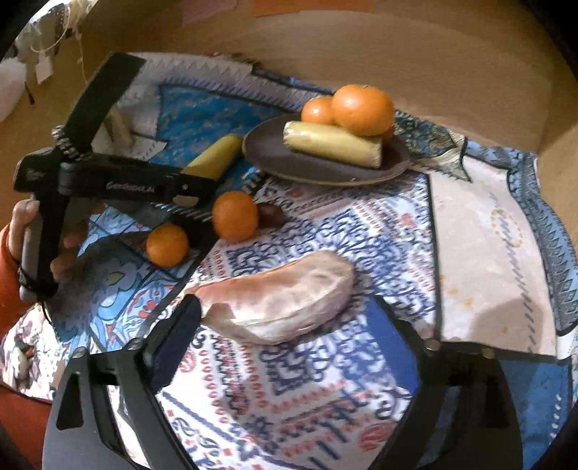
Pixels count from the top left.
**Question:** the tangerine located at x=235, y=213 how wide
**Answer:** Something like 3.3 cm.

**Question:** Looking at this photo, what's the depth of the patterned cloth?
**Answer:** About 15.0 cm.

